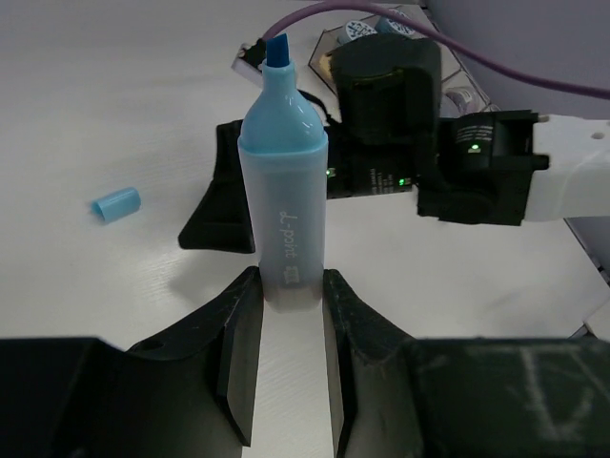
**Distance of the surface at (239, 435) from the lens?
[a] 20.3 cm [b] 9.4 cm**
b

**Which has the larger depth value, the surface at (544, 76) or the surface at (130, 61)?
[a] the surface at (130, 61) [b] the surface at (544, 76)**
b

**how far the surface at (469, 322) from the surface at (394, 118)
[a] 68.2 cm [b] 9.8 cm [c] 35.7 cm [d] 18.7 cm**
c

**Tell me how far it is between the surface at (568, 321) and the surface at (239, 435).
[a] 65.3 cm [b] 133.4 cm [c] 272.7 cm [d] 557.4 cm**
a

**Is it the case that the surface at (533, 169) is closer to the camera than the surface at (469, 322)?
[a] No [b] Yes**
b

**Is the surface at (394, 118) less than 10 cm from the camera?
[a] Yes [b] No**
b

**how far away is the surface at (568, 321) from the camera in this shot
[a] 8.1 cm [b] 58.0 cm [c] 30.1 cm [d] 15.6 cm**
b

